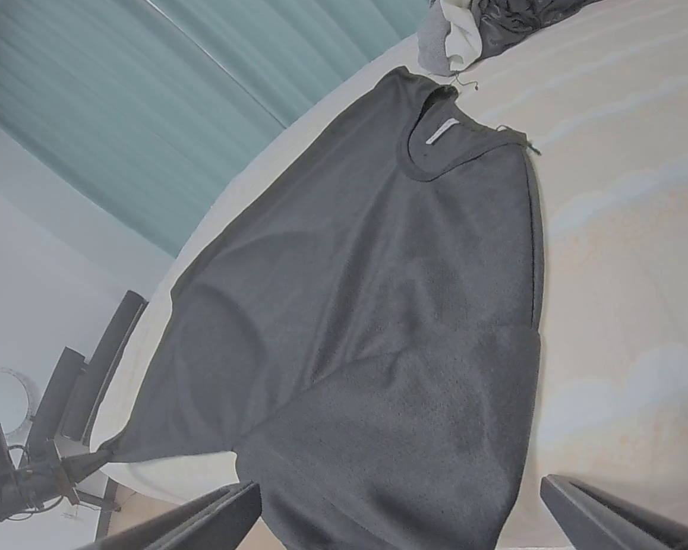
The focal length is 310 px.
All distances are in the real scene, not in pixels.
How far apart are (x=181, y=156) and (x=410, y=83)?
6.581 feet

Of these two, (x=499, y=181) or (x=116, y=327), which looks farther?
(x=116, y=327)

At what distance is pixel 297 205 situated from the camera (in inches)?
15.06

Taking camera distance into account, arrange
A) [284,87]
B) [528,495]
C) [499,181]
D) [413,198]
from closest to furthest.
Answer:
1. [528,495]
2. [499,181]
3. [413,198]
4. [284,87]

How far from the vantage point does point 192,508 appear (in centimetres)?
6.3

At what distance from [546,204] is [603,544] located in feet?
0.450

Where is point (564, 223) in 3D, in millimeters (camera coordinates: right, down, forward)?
(94, -26, 114)

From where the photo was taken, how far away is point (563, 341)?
3.45 inches

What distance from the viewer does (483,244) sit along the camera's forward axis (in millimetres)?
136

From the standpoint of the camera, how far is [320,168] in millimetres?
418

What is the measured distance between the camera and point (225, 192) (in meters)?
1.487

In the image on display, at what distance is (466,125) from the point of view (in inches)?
8.98

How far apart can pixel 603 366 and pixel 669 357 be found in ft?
0.072

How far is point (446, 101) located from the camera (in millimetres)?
292

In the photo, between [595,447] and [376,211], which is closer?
[595,447]

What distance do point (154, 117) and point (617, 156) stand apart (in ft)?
7.423

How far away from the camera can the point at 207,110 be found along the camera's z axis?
1679mm

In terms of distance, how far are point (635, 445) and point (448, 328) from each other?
8.2 cm

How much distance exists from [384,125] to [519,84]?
161mm

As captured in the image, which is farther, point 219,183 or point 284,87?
point 219,183

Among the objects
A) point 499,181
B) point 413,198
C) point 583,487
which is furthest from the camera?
point 413,198

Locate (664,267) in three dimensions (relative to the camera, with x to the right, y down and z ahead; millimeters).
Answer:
(108, -8, 72)

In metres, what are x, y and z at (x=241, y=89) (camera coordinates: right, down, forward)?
(-0.574, -1.017, 1.581)
